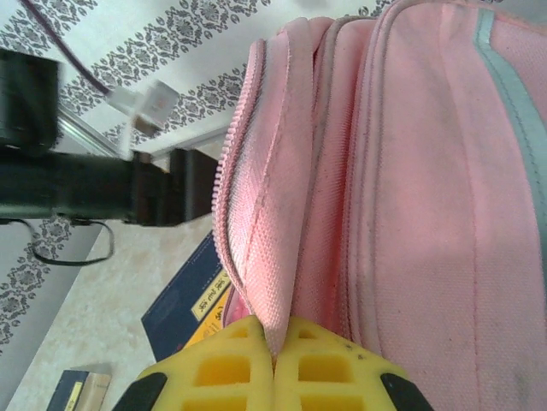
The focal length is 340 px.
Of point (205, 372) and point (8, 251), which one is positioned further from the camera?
point (8, 251)

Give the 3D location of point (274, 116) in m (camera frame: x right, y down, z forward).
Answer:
(0.000, -0.024, 0.086)

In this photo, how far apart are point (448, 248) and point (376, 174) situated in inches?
1.25

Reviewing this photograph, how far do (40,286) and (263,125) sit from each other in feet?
2.83

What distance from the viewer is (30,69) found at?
225mm

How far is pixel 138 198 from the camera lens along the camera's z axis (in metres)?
0.26

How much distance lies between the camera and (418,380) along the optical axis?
91 mm

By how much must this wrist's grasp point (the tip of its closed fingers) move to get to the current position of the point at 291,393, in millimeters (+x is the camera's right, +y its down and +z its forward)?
(3, -3, -36)

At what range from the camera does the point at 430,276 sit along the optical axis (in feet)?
0.33

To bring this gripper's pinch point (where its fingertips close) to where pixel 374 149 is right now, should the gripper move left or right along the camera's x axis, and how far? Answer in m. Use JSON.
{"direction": "right", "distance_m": 0.032}

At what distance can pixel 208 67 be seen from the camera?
0.61 metres

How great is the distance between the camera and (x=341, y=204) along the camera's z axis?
0.348 ft

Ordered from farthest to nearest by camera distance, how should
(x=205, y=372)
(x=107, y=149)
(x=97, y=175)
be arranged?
(x=107, y=149) > (x=97, y=175) > (x=205, y=372)

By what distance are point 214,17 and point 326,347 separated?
0.57m

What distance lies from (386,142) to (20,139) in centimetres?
25.1

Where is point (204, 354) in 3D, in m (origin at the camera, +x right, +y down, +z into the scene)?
(-0.015, 0.031, 0.071)

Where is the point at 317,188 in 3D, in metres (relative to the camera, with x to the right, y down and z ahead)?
(0.013, -0.006, 0.101)

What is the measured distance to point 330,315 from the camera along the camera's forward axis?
97 millimetres

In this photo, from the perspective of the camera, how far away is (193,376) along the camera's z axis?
6.4 cm

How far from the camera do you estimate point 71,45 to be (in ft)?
2.07

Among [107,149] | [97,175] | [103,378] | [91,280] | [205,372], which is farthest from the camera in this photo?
[107,149]

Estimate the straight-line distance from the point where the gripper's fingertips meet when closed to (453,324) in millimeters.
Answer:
51

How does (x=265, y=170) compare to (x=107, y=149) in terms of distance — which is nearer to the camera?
(x=265, y=170)

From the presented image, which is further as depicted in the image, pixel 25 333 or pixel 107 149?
pixel 107 149

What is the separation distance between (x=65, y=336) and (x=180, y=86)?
1.760 feet

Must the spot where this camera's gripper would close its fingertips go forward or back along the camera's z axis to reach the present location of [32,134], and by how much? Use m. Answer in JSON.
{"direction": "forward", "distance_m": 0.144}

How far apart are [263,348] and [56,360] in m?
0.72
